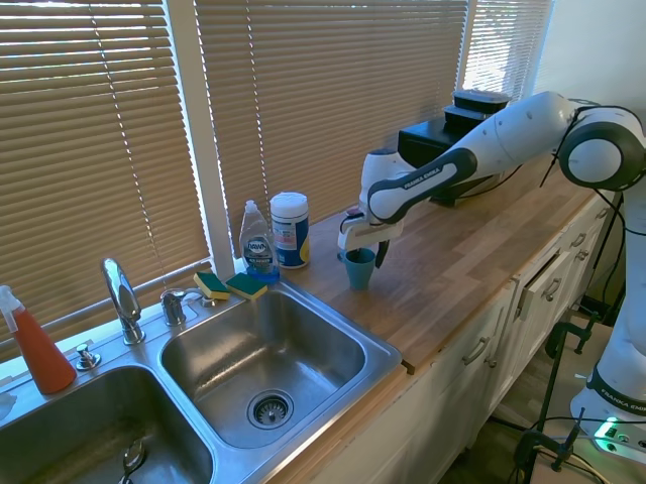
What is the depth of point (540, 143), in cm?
71.3
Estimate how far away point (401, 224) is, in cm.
111.0
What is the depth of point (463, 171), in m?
0.77
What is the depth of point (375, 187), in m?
0.89
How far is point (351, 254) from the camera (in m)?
1.09
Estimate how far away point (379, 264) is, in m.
1.16
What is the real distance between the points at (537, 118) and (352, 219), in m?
0.47
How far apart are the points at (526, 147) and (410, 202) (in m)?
0.23
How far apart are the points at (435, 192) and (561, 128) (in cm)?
23.8
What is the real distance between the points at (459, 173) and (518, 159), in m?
0.10
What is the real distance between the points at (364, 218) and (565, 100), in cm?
49.3
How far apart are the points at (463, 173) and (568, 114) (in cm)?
19.1
